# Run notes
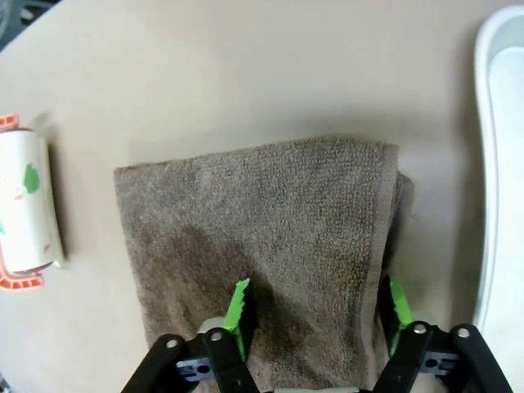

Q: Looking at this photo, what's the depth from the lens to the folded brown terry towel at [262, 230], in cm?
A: 13.0
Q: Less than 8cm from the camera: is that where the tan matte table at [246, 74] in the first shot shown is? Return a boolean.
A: false
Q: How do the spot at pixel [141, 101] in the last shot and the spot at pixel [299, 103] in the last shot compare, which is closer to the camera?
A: spot at pixel [299, 103] in the last shot
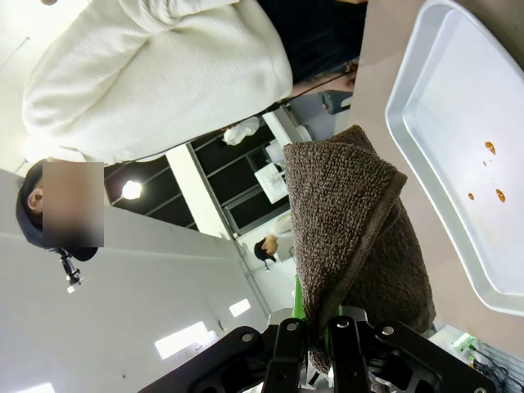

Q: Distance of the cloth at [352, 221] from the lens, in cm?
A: 11.1
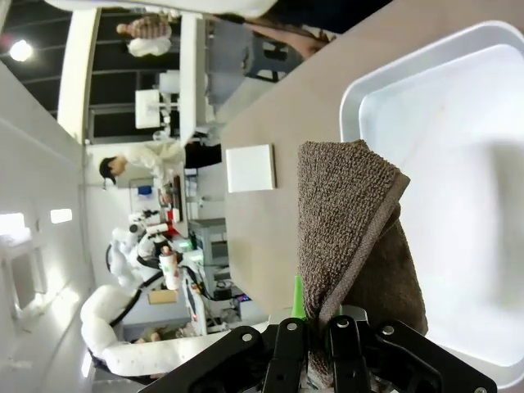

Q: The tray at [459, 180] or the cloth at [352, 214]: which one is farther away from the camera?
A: tray
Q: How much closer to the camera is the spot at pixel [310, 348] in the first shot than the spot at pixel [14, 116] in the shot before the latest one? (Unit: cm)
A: 252.3
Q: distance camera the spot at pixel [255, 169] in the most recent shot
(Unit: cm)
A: 69.0
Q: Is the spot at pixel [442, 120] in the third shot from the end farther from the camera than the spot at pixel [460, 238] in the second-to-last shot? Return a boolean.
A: false
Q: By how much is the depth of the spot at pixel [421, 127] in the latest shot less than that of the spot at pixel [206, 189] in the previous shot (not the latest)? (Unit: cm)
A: 552.4
